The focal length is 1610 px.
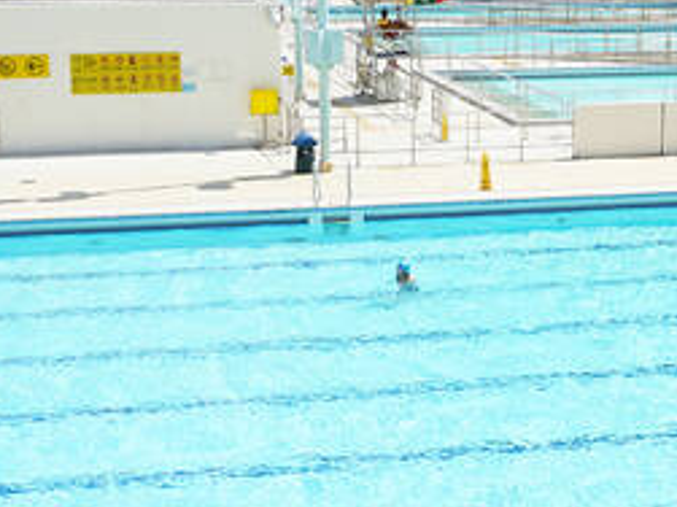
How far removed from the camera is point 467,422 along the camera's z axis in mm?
11382

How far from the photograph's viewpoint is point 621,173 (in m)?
19.4

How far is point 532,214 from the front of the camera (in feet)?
58.7

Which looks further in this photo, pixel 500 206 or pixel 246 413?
pixel 500 206

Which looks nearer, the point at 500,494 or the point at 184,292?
the point at 500,494

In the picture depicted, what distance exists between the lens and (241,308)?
1458cm

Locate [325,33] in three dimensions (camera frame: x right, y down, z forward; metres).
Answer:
(-0.14, -2.44, 18.13)

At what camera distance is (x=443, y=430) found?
1122 cm

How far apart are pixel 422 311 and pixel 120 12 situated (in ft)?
26.9

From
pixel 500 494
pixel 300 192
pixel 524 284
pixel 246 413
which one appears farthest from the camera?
pixel 300 192

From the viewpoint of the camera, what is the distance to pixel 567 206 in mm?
18032

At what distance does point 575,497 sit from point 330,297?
5299 mm

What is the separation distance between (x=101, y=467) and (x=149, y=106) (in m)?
11.1

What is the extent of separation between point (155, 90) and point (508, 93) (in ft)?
24.2

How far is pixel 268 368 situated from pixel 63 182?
7132mm

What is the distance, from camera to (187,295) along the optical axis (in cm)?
1505

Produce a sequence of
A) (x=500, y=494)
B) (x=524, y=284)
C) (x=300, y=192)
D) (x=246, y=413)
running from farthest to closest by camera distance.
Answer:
1. (x=300, y=192)
2. (x=524, y=284)
3. (x=246, y=413)
4. (x=500, y=494)

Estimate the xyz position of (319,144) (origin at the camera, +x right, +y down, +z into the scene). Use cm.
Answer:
(-22, -137, 2047)

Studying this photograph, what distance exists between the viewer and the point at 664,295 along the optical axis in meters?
14.7

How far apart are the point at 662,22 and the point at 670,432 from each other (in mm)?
31843

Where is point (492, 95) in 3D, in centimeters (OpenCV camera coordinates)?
(251, -258, 2636)

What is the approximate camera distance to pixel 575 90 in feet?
94.9

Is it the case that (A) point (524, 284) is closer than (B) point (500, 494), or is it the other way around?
(B) point (500, 494)
